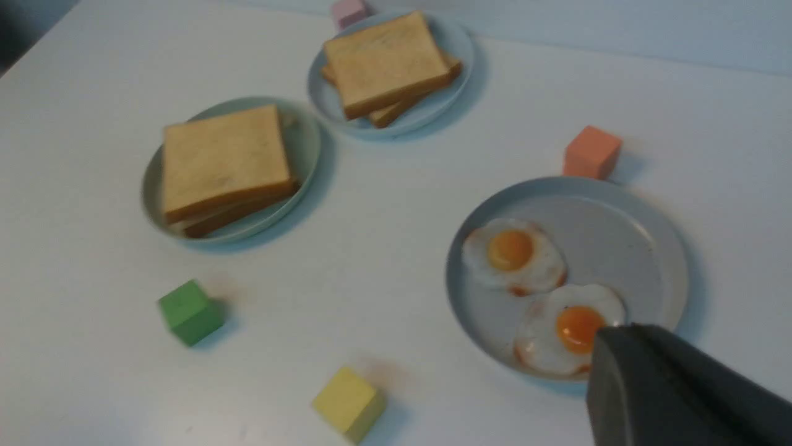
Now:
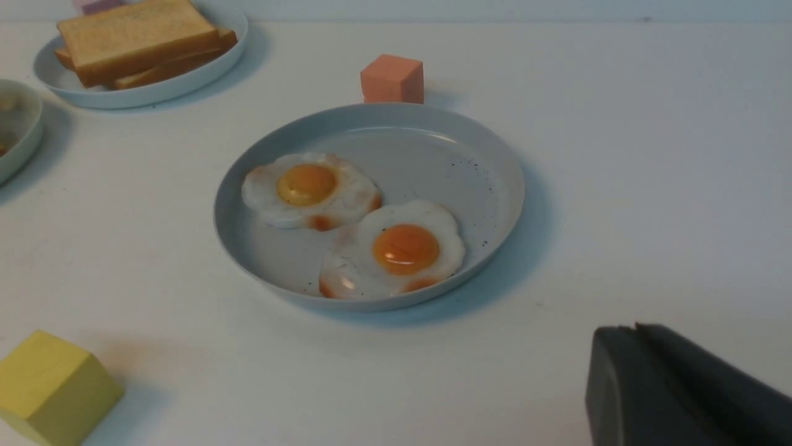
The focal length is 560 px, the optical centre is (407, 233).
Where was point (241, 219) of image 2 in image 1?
[461, 274]
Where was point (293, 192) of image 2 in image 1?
[499, 258]
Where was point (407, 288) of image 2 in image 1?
[580, 368]
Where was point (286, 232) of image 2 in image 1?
[493, 291]
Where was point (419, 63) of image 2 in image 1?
[619, 142]
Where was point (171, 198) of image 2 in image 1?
[410, 238]
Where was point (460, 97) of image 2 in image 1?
[651, 167]
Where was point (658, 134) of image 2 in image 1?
out of view
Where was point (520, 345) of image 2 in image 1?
hidden
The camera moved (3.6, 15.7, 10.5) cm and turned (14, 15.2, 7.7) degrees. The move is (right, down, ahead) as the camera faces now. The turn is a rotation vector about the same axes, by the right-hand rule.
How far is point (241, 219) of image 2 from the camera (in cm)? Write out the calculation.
In image 1: (461, 274)
Lens distortion: small
Without the rotation = (461, 274) rotated by (-14, -15.2, -7.7) degrees = (325, 421)
Parallax in y = 421 − 219 = 202 px
Pixels from centre = 421 − 233 = 188 px
Depth = (focal length × move down − pixels from centre × move ahead) ÷ parallax = (560 × 15.7 − 188 × 10.5) ÷ 202 = (8792 − 1974) ÷ 202 = 6818 ÷ 202 = 33.8 cm
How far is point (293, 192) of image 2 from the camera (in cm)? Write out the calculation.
In image 1: (499, 258)
Lens distortion: small
Without the rotation = (499, 258) rotated by (-14, -15.2, -7.7) degrees = (362, 396)
Parallax in y = 396 − 192 = 204 px
Pixels from centre = 396 − 233 = 163 px
Depth = (focal length × move down − pixels from centre × move ahead) ÷ parallax = (560 × 15.7 − 163 × 10.5) ÷ 204 = (8792 − 1711.5) ÷ 204 = 7080.5 ÷ 204 = 34.7 cm
